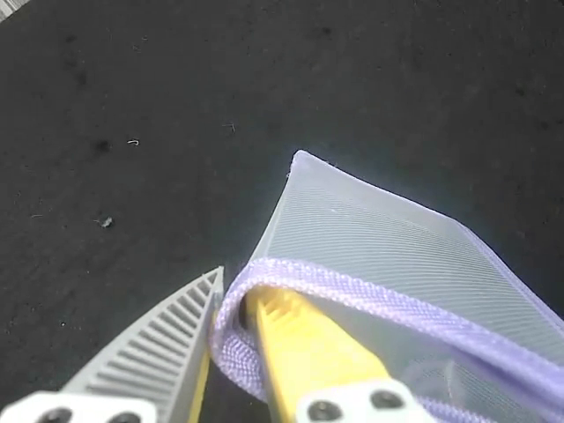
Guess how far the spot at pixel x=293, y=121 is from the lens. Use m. ~0.300 meters.
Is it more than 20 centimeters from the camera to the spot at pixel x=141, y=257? Yes.
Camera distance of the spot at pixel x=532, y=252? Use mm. ~289 millimeters.
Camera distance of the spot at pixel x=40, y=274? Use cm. ~28.7 centimeters.
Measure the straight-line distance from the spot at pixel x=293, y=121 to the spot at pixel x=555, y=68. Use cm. ~20.5 centimeters.
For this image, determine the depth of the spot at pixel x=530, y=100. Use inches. ~11.9 inches.
